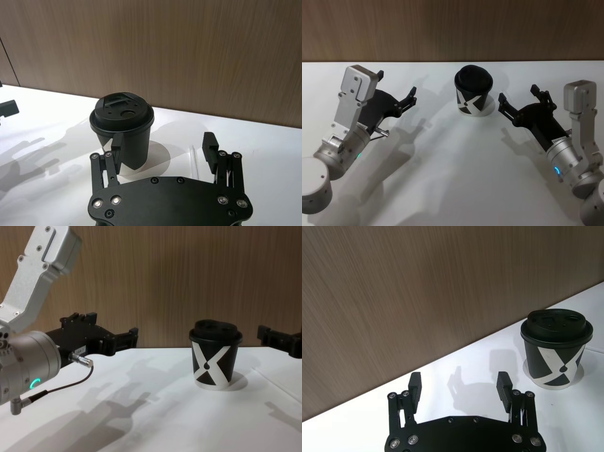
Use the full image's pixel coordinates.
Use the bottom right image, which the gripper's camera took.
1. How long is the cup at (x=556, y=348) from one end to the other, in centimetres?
11.5
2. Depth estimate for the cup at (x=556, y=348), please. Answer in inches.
8.9
